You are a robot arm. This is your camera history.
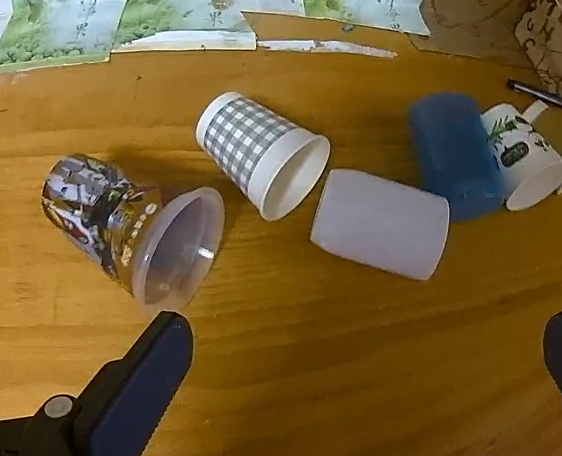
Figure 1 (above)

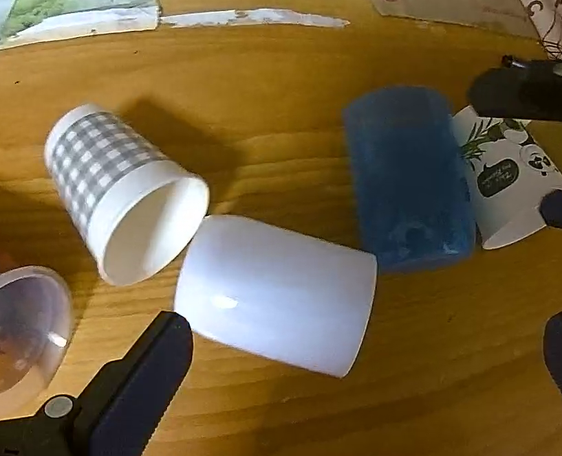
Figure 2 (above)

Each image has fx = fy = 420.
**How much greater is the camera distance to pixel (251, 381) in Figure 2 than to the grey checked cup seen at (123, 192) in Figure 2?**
Estimated 4.4 cm.

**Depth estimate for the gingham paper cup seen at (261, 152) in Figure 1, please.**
It's roughly 27.5 cm from the lens.

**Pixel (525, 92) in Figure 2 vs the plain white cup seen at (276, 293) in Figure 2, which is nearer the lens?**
Pixel (525, 92) in Figure 2, I think.

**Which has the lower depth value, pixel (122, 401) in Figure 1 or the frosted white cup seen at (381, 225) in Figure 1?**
Closer: pixel (122, 401) in Figure 1

